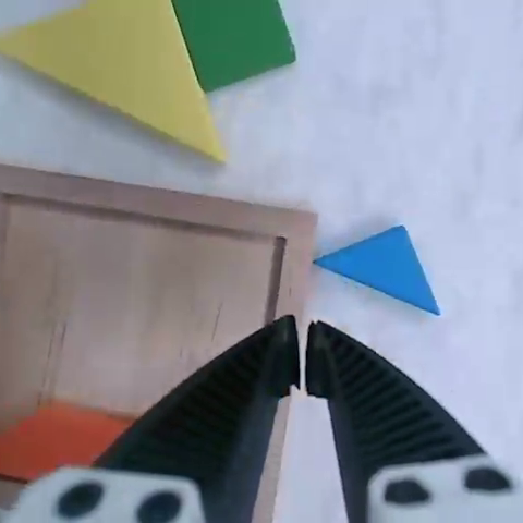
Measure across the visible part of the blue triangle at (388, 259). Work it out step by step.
Physical span ~ 2.5 cm
Edges: (376, 290), (403, 225)
Apparent span = sqrt((403 - 376)**2 + (290 - 225)**2) = 70 px
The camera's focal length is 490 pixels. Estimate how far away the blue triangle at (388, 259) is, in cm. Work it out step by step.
Distance = focal length * physical span / apparent span = 490 * 2.5 / 70 = 17.5 cm
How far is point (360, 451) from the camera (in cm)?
8.6
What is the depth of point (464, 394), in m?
0.180
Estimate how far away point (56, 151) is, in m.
0.180
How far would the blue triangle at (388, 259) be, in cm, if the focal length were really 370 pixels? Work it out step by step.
Distance = focal length * physical span / apparent span = 370 * 2.5 / 70 = 13.2 cm
